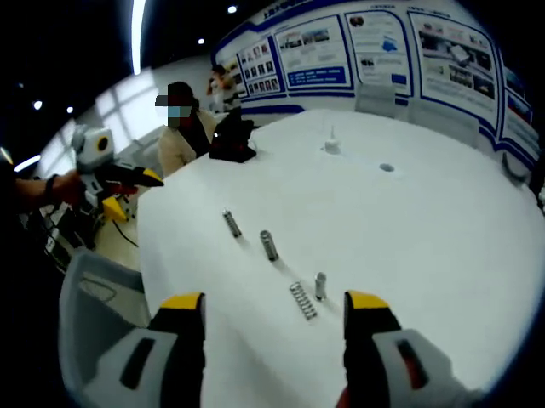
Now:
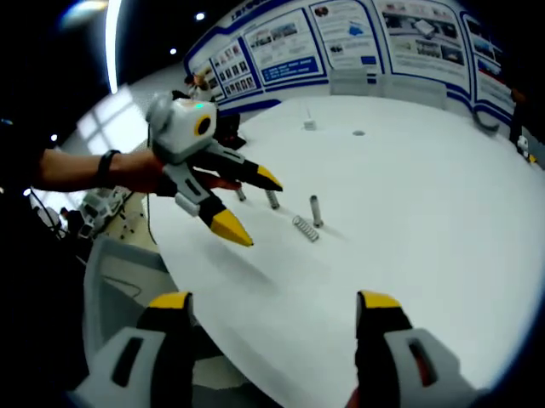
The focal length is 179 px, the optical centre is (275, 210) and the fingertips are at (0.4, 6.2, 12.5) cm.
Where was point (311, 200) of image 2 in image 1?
[318, 277]
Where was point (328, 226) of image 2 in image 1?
[330, 301]
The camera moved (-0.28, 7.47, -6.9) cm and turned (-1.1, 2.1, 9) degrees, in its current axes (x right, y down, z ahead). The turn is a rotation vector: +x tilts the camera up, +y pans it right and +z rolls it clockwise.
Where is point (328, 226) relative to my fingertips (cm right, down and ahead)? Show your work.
Same point in image 1: (330, 301)
Lens distortion: too large to triangulate
Estimated depth ~ 27.3 cm
Right of the camera ~ 8.3 cm
Down from the camera ~ 2.5 cm
Offset = (right, down, depth) - fingertips = (8.3, 2.5, 27.3) - (0.4, 6.2, 12.5) = (7.9, -3.7, 14.8) cm
Would the fingertips close on that exact spot? no
